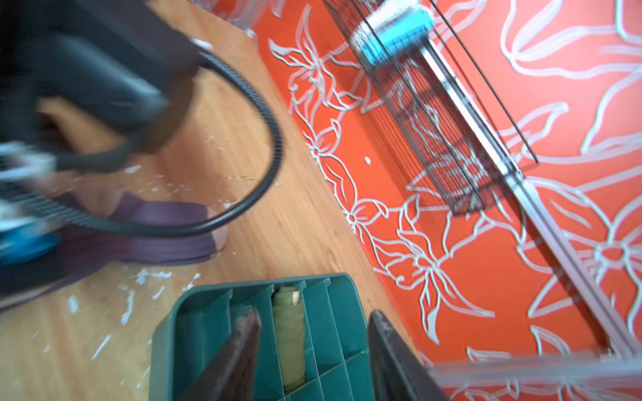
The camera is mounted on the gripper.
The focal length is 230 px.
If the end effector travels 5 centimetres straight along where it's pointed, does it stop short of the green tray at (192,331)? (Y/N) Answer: Y
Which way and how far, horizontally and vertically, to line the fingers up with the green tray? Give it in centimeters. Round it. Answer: left by 14 centimetres / down by 18 centimetres
